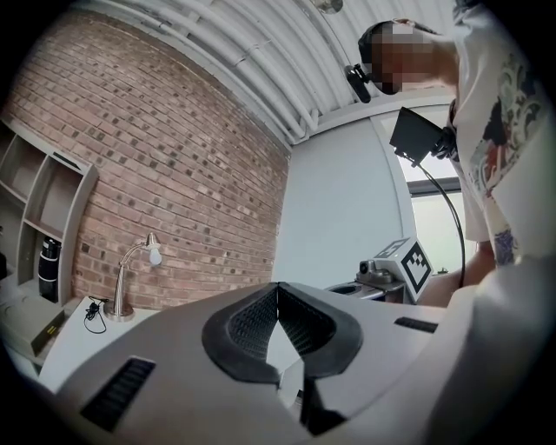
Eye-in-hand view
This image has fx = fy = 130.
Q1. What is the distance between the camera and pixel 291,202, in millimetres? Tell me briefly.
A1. The depth of pixel 291,202 is 1387 mm.

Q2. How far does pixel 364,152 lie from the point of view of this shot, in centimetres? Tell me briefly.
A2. The estimated depth of pixel 364,152 from the camera is 103.7 cm.

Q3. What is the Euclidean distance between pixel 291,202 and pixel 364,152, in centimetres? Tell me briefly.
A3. In the real scene, pixel 291,202 and pixel 364,152 are separated by 89.2 cm, point to point.

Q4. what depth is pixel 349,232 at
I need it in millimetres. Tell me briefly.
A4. Seen from the camera, pixel 349,232 lies at a depth of 930 mm.

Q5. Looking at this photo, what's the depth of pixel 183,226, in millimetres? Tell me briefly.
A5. In camera coordinates, pixel 183,226 has a depth of 665 mm.

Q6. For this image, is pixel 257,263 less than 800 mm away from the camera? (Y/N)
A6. N

